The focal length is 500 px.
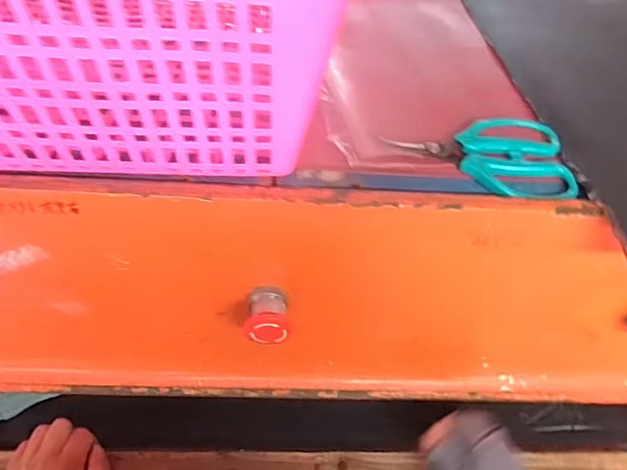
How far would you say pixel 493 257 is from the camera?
0.386 meters

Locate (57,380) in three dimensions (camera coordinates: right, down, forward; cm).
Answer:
(-25.3, 14.3, 49.4)

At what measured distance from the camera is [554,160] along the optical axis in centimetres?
39.0

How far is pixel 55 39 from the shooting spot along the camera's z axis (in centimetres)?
24.9

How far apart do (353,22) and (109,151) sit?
296 millimetres

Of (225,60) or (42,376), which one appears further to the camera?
(42,376)

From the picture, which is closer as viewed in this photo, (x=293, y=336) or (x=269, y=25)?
(x=269, y=25)

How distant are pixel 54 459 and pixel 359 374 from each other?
29.9 centimetres

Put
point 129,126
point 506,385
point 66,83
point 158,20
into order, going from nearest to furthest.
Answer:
1. point 158,20
2. point 66,83
3. point 129,126
4. point 506,385

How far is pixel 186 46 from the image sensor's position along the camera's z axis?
10.05 inches

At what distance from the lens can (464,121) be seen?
0.406 metres

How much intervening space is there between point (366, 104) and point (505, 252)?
159 mm

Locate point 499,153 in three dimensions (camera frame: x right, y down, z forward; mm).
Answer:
(143, -63, 383)

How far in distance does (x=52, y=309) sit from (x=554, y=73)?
518mm

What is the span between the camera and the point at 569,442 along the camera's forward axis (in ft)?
1.847

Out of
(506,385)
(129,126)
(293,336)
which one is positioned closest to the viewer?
(129,126)

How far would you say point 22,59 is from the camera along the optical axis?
0.259 meters

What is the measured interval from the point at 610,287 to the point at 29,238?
0.459 metres

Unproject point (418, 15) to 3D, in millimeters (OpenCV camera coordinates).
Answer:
(111, -232, 528)

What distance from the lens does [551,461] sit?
52.2 cm

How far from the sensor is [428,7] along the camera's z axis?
1.807 ft

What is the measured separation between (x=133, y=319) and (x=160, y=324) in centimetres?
2.4
